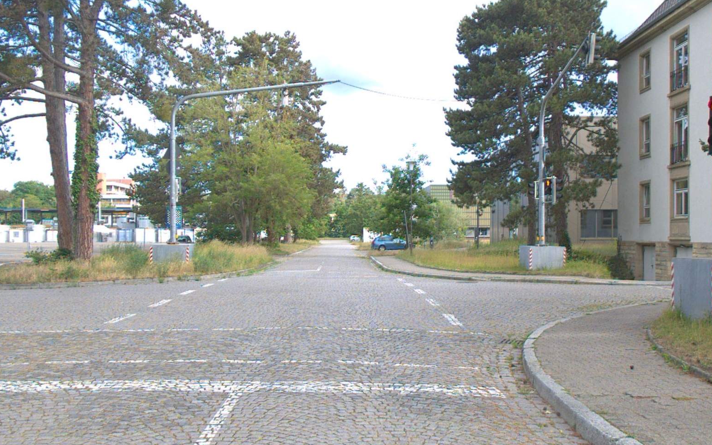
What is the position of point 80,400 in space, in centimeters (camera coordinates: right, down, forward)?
(-263, 162, 707)

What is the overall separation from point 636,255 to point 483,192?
31.4ft

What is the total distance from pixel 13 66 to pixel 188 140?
3500 centimetres

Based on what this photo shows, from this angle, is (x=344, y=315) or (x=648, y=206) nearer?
(x=344, y=315)

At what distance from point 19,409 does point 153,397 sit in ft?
3.86

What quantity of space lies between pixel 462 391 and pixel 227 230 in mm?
54119

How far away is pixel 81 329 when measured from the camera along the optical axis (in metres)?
12.3

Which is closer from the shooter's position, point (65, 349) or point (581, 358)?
point (581, 358)

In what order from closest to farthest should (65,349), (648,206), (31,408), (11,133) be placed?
(31,408) → (65,349) → (11,133) → (648,206)

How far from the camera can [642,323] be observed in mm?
12406

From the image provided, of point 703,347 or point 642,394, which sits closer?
point 642,394

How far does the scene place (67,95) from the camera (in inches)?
1182

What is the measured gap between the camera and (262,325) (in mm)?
12496

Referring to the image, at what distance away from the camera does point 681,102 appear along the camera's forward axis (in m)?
36.8

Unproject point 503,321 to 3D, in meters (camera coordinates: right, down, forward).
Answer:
(2.73, 1.74, 13.64)

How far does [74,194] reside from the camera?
89.7 feet

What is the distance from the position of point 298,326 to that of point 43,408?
5.70 m

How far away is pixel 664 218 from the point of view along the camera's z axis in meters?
38.9

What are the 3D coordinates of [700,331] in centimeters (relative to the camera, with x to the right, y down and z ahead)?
(455, 138, 971)

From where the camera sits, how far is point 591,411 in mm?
6165

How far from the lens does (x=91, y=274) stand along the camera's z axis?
23.7 metres

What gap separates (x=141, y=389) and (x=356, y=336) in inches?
172

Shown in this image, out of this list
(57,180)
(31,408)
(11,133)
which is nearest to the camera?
(31,408)
